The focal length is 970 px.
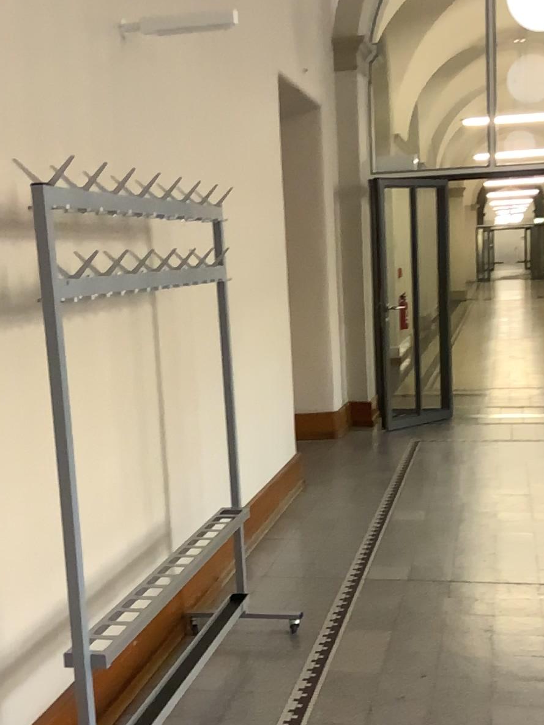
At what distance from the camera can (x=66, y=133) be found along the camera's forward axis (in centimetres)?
320

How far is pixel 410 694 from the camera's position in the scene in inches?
133

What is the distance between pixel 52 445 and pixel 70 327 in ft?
3.09

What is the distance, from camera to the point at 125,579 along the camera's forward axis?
3595 mm

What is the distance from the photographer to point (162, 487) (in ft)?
13.0

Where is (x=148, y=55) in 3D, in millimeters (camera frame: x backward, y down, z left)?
(-4044, -1255, 504)

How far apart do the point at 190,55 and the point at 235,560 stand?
2.36 m

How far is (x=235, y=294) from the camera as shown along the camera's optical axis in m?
5.01

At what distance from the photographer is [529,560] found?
460 cm

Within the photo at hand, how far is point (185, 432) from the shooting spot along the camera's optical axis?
4235 mm

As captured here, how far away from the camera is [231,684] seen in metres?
3.53

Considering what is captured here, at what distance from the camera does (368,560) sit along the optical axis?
473 centimetres

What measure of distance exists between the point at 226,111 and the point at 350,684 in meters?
2.84

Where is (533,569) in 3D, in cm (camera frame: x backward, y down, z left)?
(-448, 97, -122)

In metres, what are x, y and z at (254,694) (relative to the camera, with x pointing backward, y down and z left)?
(-3.44, 1.18, 0.06)
